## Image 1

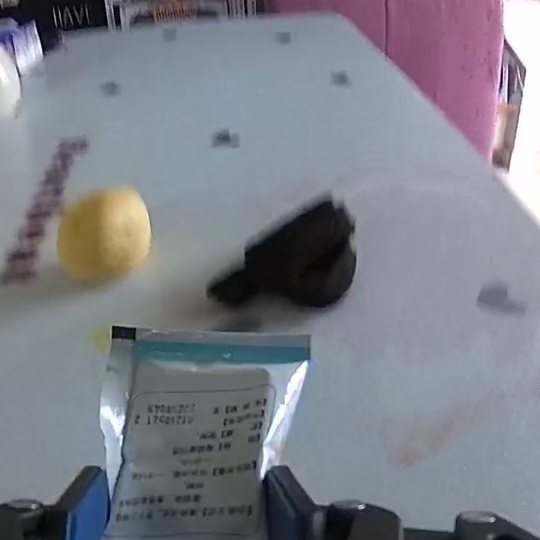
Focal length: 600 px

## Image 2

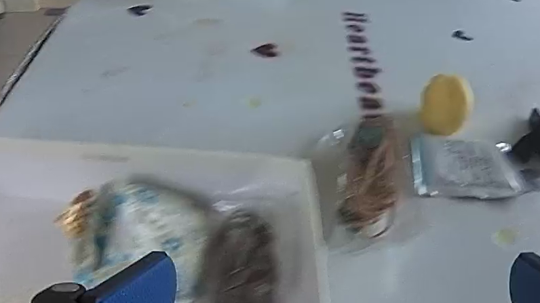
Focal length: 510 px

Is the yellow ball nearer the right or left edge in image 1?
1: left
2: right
1
